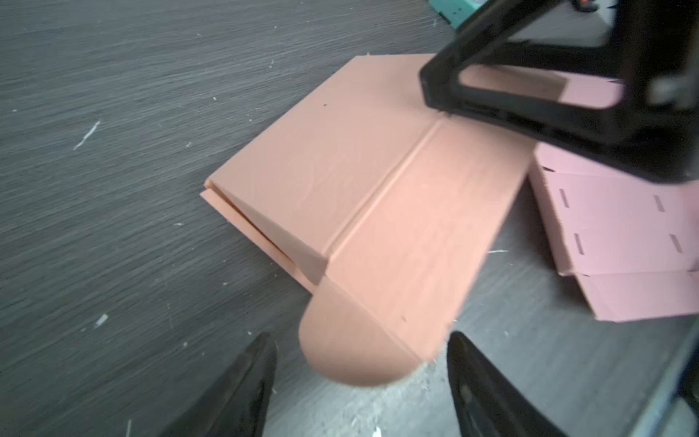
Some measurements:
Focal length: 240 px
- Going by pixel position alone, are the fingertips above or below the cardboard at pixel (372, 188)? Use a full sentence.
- In the image, the fingertips are below the cardboard at pixel (372, 188).
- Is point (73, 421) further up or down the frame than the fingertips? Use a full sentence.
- Point (73, 421) is further down in the frame.
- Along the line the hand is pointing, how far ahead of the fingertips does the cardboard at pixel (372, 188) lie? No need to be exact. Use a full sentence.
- Along the tool axis, the cardboard at pixel (372, 188) sits beyond the tool tip by 3 cm.
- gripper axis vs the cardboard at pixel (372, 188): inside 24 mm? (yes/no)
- no
